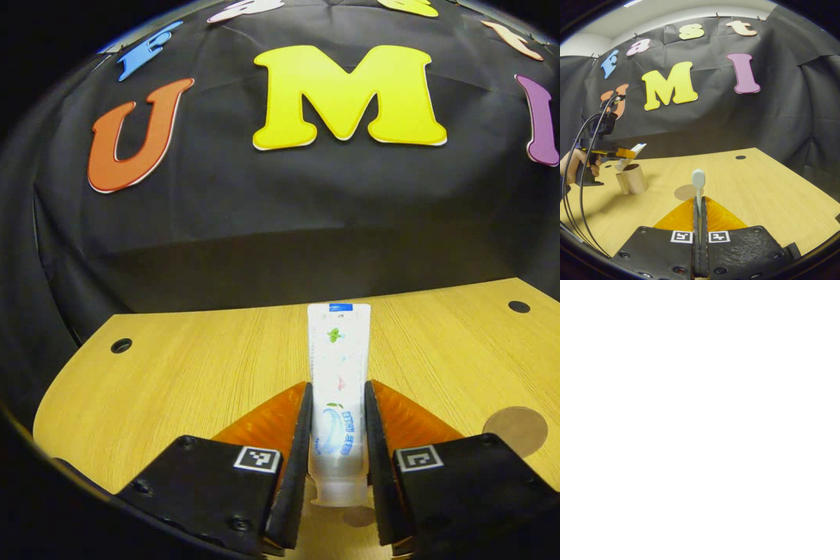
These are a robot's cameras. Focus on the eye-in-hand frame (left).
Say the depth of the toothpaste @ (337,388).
11.8 centimetres
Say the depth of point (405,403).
9.8 centimetres
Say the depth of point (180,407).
25.8 centimetres
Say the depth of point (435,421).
7.5 centimetres
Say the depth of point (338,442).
10.7 centimetres
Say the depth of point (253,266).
44.2 centimetres
